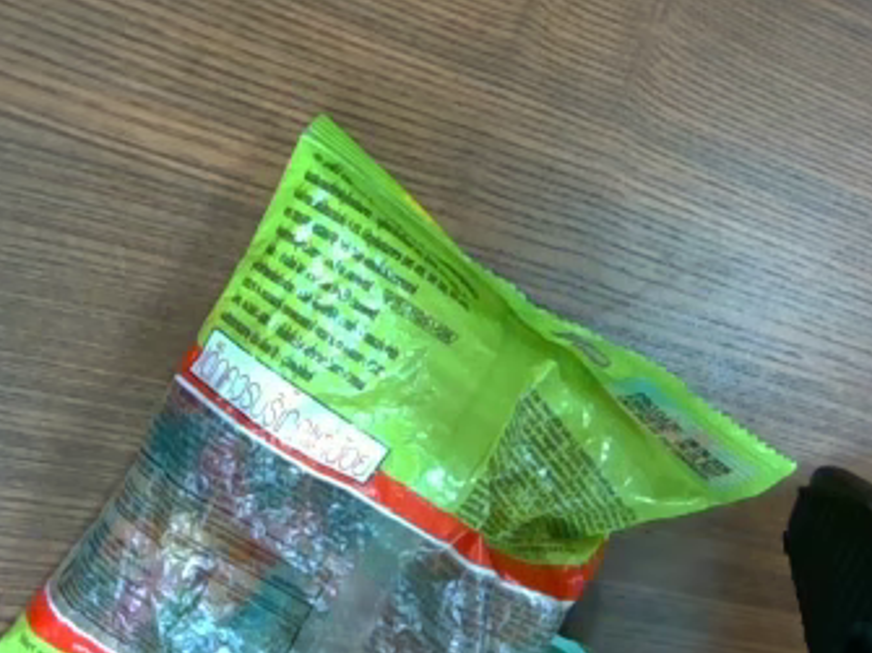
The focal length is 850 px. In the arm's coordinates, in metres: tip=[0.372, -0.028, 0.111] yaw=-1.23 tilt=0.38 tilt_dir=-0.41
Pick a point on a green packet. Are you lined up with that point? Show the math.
Green packet: pixel (412, 440)
Spot straight below the gripper: (249, 281)
Gap right in the image ~ 0.033 m
Gap up in the image ~ -0.033 m
Image right, in the arm's axes = (cos(yaw), sin(yaw)) = (cos(-1.23), sin(-1.23)) = (0.334, -0.942)
Image up, in the arm's axes = (-sin(yaw), cos(yaw)) = (0.942, 0.334)
Move = gap right * image right + gap up * image up = 0.033 * (0.334, -0.942) + (-0.033) * (0.942, 0.334) = (-0.020, -0.042) m
New position = tip + move = (0.372, -0.028) + (-0.020, -0.042) = (0.352, -0.070) m
Distance to move = sqrt((-0.020)**2 + (-0.042)**2) = 0.047 m
Lined up (within 0.02 m)? 0.047 >= 0.02, so no
